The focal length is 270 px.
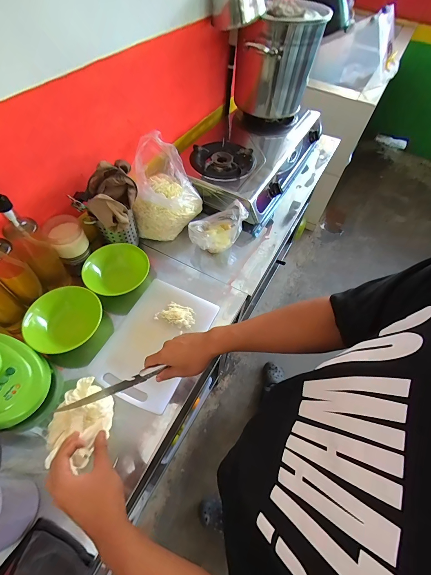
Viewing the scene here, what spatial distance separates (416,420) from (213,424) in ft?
3.98

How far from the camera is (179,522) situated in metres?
1.06

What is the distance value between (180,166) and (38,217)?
0.41m

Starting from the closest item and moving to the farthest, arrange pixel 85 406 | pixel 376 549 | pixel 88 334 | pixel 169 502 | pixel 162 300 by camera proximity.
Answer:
pixel 376 549 < pixel 85 406 < pixel 88 334 < pixel 162 300 < pixel 169 502

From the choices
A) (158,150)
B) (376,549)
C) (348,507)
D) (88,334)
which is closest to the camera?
(376,549)

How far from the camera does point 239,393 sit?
4.462 feet

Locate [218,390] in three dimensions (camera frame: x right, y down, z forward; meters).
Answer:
(0.015, 0.519, 1.357)

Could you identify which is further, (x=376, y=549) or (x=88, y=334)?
(x=88, y=334)

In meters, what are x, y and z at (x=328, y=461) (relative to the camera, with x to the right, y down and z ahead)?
(0.114, 0.176, 0.271)

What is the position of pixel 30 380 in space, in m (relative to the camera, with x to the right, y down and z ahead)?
(-0.384, 0.194, 0.559)

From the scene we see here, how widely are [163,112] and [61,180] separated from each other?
1.816ft

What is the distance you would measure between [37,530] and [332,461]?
529 millimetres

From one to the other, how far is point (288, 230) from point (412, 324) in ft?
2.33

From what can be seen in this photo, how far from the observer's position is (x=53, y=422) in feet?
1.70

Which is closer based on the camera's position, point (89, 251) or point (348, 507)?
point (348, 507)

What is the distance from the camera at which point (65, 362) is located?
677 mm

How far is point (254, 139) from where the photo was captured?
1086 mm

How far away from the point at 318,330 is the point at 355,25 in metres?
1.56

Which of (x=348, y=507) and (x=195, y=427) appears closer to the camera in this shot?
(x=348, y=507)

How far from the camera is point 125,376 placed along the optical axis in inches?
24.48

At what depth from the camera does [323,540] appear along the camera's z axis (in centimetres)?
23.1

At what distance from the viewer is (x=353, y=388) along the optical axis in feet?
0.89

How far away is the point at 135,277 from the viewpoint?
29.98 inches
